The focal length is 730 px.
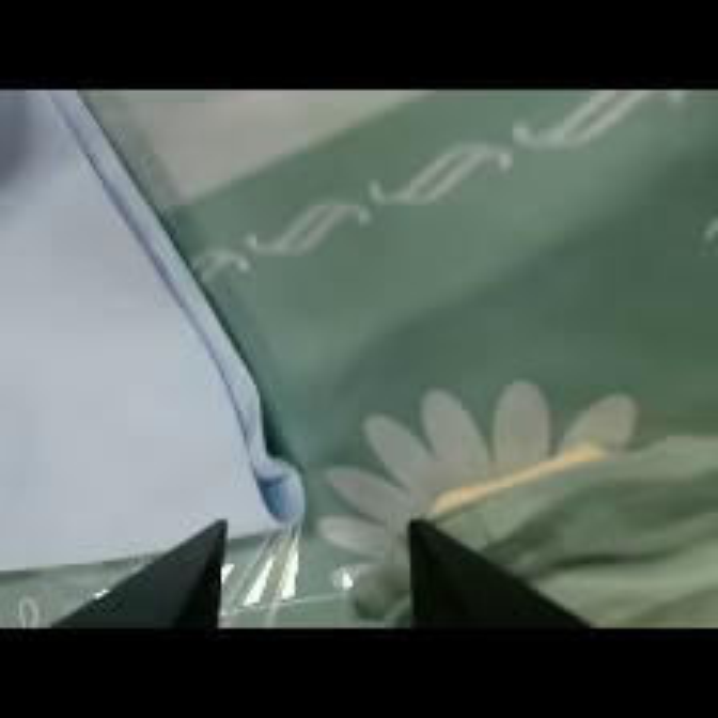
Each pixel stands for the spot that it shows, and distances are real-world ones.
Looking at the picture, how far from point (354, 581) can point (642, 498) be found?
93mm

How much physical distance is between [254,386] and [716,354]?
12.4 centimetres

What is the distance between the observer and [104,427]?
253 mm

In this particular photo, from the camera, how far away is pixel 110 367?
24.1cm

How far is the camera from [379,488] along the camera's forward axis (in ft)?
0.723

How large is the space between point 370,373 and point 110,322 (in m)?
0.086

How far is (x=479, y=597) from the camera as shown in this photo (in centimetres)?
14.5

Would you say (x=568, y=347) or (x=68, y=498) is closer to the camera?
(x=568, y=347)

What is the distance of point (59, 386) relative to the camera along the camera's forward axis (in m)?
0.252

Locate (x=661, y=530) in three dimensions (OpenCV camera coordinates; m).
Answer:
(0.091, 0.034, 0.191)

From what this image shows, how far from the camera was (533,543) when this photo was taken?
0.202m

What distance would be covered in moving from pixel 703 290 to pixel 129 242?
0.508 feet

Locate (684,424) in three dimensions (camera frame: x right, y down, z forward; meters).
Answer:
(0.094, 0.006, 0.186)

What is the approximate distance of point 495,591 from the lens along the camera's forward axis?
0.147 m

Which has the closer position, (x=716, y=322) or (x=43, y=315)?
(x=716, y=322)

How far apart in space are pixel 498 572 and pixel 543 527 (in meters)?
0.047

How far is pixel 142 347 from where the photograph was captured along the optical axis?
234mm

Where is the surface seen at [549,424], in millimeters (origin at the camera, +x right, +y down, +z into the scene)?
(64, 7, 198)

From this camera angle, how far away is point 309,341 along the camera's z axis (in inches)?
8.36

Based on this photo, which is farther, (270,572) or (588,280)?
(270,572)

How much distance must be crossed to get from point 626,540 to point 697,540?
0.054ft
